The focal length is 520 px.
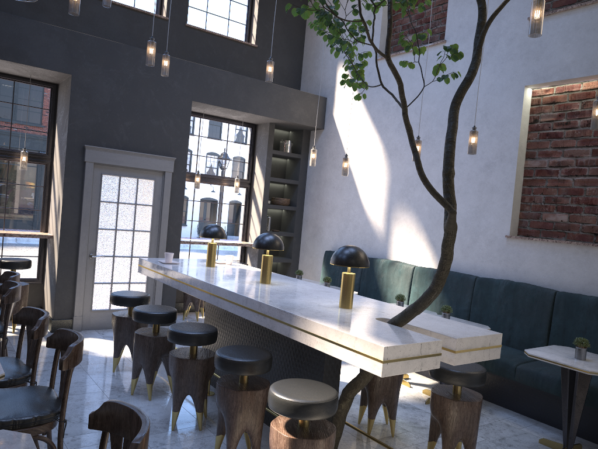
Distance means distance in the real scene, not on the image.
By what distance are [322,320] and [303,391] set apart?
449 millimetres

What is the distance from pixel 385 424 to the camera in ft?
13.8

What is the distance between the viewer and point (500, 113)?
5689 millimetres

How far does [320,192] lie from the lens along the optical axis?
818 centimetres

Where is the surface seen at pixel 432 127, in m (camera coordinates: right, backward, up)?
(1.66, -6.44, 1.26)

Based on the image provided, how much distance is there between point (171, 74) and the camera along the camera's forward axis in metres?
6.67

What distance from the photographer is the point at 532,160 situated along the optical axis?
217 inches

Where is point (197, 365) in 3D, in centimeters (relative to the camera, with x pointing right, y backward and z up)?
(-73, -372, -97)

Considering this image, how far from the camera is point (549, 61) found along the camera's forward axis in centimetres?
527

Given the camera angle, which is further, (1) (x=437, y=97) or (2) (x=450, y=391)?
(1) (x=437, y=97)

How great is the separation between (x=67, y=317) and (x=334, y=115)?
4.71 meters

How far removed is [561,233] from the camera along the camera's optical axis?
523cm

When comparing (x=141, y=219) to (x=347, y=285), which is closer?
(x=347, y=285)

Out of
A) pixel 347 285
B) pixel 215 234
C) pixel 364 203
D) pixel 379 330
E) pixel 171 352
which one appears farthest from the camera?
pixel 364 203

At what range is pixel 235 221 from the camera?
325 inches

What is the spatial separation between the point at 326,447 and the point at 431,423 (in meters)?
1.26

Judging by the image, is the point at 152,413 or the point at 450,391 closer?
the point at 450,391

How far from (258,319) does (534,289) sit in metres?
3.10

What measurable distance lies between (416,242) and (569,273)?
6.32 feet

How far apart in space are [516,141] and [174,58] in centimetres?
428

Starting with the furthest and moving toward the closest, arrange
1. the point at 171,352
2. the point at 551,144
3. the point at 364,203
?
the point at 364,203 > the point at 551,144 > the point at 171,352

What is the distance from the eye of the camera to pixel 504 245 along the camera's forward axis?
18.2 ft

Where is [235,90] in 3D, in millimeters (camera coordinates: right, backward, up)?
(-883, -7220, 1937)
